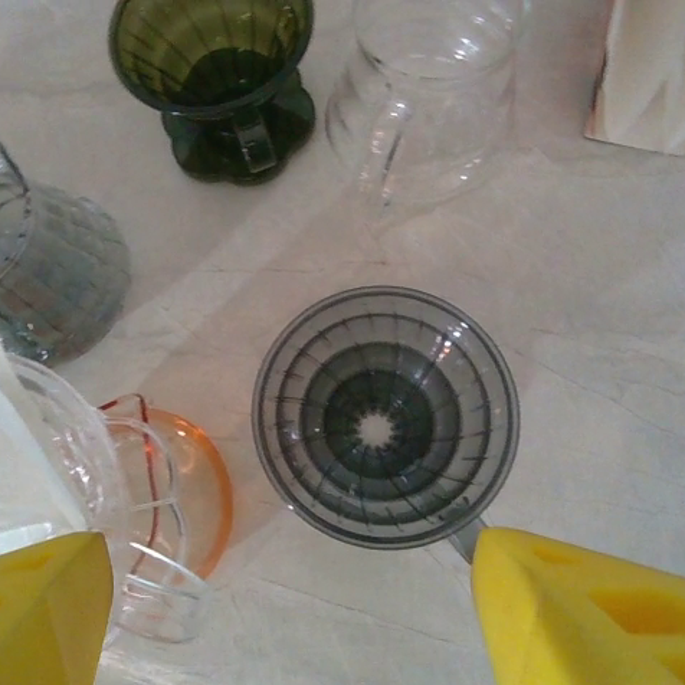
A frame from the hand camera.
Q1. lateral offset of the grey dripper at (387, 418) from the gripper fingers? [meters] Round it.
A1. Right by 0.06 meters

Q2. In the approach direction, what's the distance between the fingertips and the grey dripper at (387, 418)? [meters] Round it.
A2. 0.19 meters

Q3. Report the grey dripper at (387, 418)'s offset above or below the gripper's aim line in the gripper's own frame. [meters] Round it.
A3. Down by 0.10 meters

